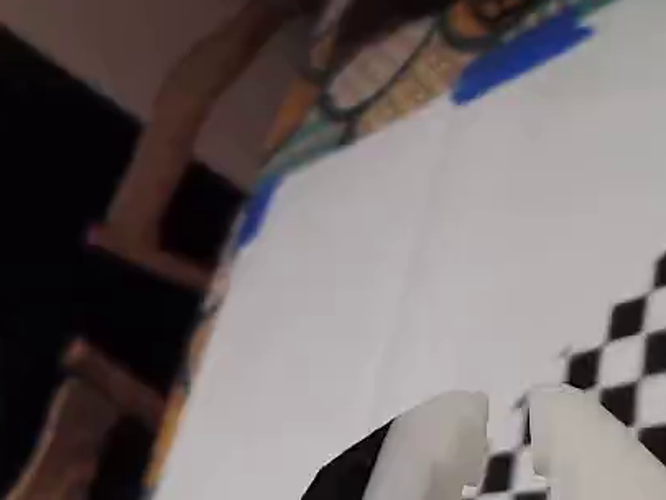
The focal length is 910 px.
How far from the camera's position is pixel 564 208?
400 mm

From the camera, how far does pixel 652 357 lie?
0.311 metres

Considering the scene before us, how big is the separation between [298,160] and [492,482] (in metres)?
0.399

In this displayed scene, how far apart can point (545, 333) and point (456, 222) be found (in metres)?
0.113

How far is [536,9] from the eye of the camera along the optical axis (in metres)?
0.522

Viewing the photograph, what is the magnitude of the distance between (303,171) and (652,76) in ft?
1.078

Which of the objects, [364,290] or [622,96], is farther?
[364,290]

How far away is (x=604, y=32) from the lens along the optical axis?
17.74 inches

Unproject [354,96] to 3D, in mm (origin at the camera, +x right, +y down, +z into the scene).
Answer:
(15, -116, 679)

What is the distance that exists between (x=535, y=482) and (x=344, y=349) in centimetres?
18.3

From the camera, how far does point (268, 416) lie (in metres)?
0.523

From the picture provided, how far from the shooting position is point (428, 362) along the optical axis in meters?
0.424

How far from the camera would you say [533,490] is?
32.4 centimetres

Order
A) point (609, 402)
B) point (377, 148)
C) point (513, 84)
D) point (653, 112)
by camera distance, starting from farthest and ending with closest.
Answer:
1. point (377, 148)
2. point (513, 84)
3. point (653, 112)
4. point (609, 402)

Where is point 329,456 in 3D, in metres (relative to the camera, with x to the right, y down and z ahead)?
(-0.003, 0.105, 0.450)

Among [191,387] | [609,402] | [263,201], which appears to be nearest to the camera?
[609,402]

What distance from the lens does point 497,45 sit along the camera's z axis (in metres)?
0.538

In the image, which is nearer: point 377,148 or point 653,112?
point 653,112

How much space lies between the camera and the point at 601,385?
324 millimetres

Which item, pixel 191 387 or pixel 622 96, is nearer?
pixel 622 96

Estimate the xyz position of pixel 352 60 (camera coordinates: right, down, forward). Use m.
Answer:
(0.014, -0.155, 0.726)

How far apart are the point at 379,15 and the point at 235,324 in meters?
0.289

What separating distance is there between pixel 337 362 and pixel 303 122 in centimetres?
29.6
